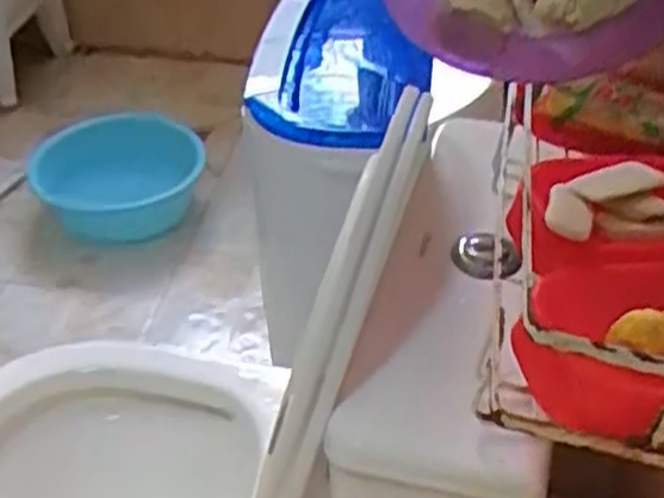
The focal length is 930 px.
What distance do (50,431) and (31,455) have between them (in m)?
0.034

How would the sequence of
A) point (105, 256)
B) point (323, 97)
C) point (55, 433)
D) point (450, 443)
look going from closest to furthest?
point (450, 443) < point (55, 433) < point (323, 97) < point (105, 256)

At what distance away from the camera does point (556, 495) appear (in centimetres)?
96.7

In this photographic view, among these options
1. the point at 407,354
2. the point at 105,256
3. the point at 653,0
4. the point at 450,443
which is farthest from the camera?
the point at 105,256

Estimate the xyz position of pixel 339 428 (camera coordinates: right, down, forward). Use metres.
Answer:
(0.004, 0.107, 0.554)

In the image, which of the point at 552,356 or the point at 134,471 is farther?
the point at 134,471

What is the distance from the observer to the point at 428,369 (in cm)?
57.8

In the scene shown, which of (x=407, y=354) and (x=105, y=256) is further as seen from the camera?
(x=105, y=256)

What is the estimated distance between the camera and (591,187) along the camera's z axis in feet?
1.725

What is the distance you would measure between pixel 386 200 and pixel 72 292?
3.868 ft

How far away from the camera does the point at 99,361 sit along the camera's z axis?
1034mm

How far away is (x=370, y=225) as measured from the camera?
0.570m

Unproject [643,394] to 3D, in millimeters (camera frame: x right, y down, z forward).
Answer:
(146, 69, 431)

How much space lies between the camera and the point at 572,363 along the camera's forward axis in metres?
0.414

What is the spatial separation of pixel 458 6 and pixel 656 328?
19.5 cm

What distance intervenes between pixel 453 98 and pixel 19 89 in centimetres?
118.8

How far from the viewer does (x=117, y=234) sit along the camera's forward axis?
1637 millimetres

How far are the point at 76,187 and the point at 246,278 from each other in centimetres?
31.9

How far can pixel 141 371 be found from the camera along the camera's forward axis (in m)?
1.029

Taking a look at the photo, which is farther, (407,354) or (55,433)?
(55,433)

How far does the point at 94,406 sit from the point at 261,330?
58.5 centimetres

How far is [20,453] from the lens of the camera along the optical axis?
1053 mm

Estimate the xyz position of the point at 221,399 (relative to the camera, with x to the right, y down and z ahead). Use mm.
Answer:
(-122, 166, 1028)
